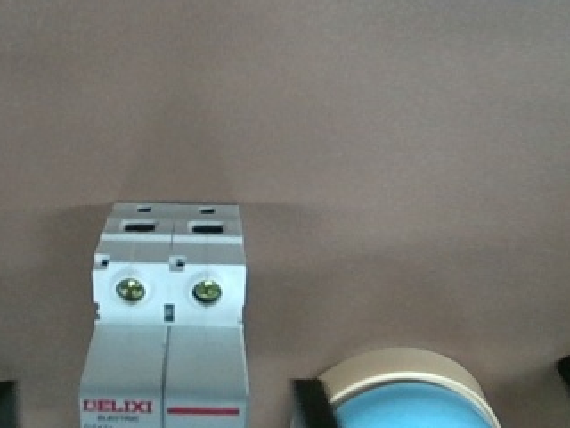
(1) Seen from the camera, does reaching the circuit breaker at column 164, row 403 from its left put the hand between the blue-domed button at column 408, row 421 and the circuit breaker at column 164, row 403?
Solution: No.
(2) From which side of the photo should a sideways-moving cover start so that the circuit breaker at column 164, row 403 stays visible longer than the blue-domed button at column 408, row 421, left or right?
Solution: Right.
